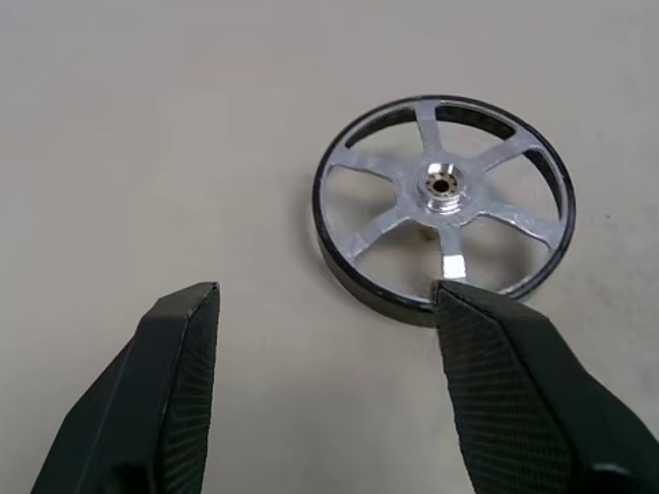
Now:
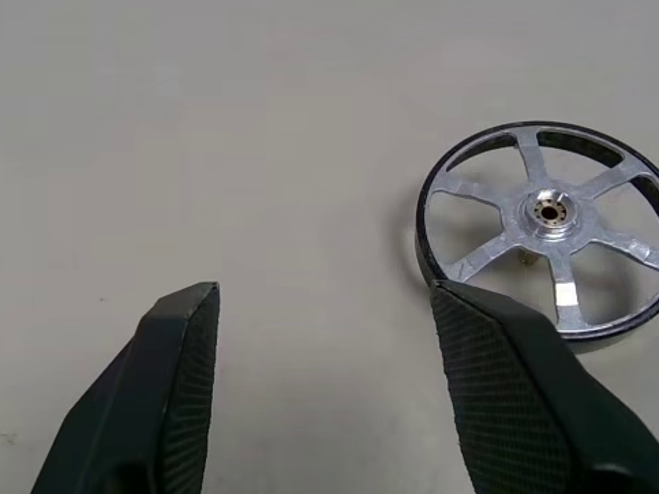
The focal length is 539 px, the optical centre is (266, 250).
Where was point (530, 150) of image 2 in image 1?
[427, 124]
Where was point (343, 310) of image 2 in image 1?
[237, 287]
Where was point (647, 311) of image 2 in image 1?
[530, 282]
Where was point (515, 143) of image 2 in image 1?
[415, 118]
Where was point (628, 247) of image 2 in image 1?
[514, 219]
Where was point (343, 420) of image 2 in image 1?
[223, 399]
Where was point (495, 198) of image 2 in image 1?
[389, 172]
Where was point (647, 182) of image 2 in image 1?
[537, 155]
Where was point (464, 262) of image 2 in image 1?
[357, 236]
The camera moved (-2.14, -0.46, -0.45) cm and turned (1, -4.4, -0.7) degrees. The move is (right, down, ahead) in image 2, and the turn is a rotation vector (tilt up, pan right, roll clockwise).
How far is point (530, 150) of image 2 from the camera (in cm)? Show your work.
Match in image 1: (427, 124)
Lens distortion: small
Corrected for the turn = (427, 124) rotated by (-1, 4.4, 0.7) degrees = (474, 133)
Disparity in x = 474 - 530 = -56 px
Pixels from centre = 474 - 266 = 208 px
Depth = (focal length × move right - pixels from centre × move ahead) / disparity = (539 × (-2.14) - 208 × (-0.45)) / (-56) = (-1153.46 - (-93.6)) / (-56) = -1059.86 / (-56) = 18.9 cm
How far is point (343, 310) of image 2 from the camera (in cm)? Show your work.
Match in image 1: (237, 287)
Lens distortion: small
Corrected for the turn = (237, 287) rotated by (-1, 4.4, 0.7) degrees = (278, 296)
Disparity in x = 278 - 343 = -65 px
Pixels from centre = 278 - 266 = 12 px
Depth = (focal length × move right - pixels from centre × move ahead) / disparity = (539 × (-2.14) - 12 × (-0.45)) / (-65) = (-1153.46 - (-5.4)) / (-65) = -1148.06 / (-65) = 17.7 cm
